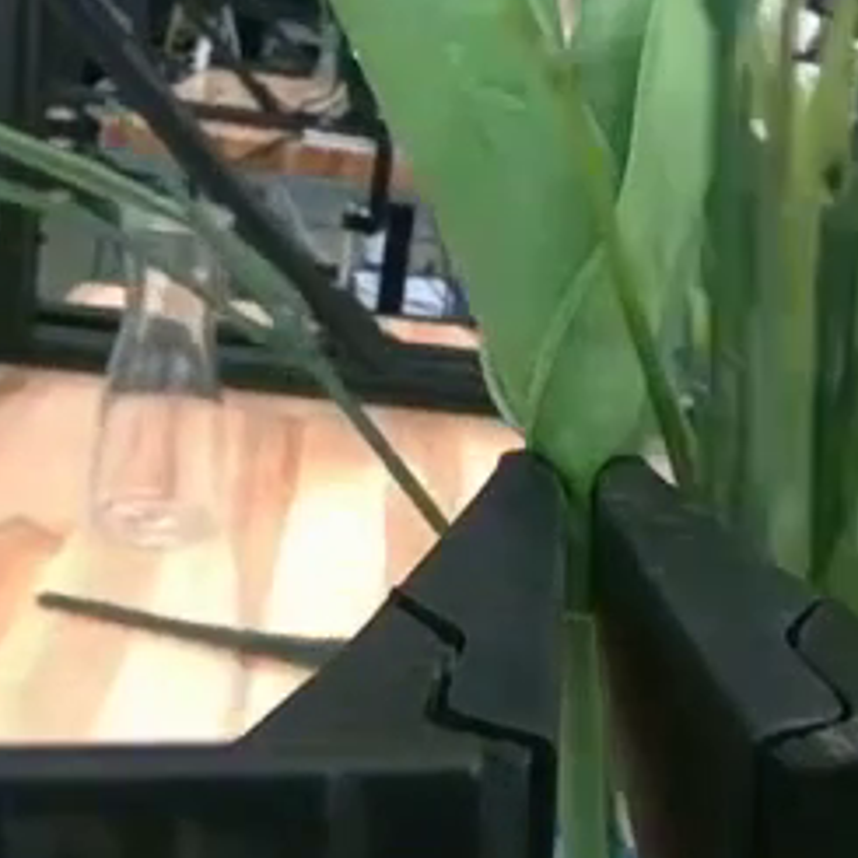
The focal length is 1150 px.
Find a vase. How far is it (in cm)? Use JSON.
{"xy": [159, 439], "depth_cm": 48.8}
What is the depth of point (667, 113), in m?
0.108
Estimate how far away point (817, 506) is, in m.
0.119
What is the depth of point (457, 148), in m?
0.106
